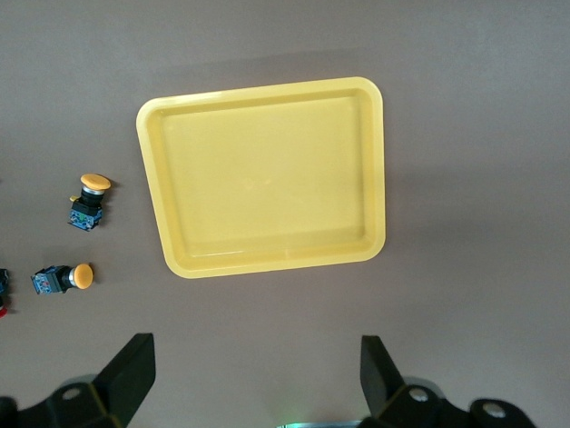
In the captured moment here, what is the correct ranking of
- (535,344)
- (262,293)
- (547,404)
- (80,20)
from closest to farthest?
1. (80,20)
2. (262,293)
3. (535,344)
4. (547,404)

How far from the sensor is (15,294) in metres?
0.572

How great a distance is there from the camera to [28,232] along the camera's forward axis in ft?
1.777

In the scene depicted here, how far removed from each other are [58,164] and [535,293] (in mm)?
789

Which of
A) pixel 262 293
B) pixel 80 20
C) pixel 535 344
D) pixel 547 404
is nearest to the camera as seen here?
pixel 80 20

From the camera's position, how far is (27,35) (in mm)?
462

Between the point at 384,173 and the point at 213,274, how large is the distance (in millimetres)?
295

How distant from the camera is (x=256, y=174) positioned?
0.522 meters

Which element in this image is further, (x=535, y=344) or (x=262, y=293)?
(x=535, y=344)

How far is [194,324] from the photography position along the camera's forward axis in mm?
593

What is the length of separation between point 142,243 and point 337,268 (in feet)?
1.024

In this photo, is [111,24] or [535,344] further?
[535,344]

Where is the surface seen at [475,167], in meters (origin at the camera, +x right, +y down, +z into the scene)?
(0.286, -0.070, 0.525)

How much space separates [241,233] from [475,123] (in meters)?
0.381

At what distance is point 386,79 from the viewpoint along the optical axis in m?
0.487

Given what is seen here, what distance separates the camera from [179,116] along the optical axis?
495 mm

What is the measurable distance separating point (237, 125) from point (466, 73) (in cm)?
32.9

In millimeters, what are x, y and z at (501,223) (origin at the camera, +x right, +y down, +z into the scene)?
(342, 16, 551)

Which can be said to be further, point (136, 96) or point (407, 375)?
point (407, 375)

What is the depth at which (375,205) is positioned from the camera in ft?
1.695

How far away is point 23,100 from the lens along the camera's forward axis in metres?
0.486

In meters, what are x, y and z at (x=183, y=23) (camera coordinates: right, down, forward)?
(-0.134, -0.252, 0.462)

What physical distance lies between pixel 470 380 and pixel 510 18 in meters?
0.594
